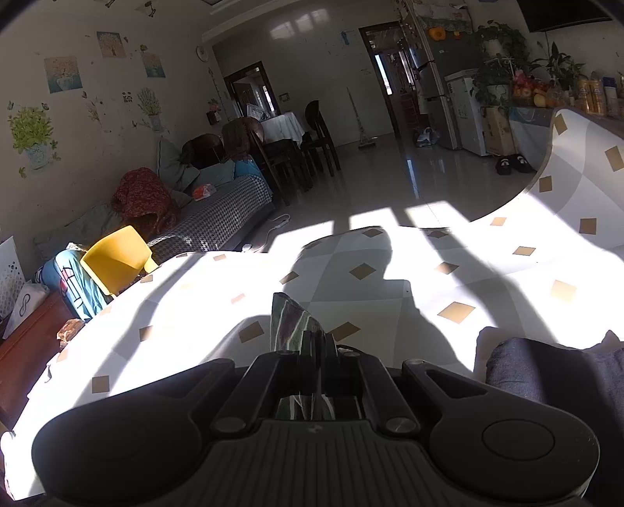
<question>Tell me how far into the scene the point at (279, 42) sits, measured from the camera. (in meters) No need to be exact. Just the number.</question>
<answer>3.44</answer>
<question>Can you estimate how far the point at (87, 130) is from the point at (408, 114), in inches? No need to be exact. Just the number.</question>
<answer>169</answer>
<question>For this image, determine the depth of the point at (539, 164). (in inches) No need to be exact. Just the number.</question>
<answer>51</answer>
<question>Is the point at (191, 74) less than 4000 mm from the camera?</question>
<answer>yep</answer>
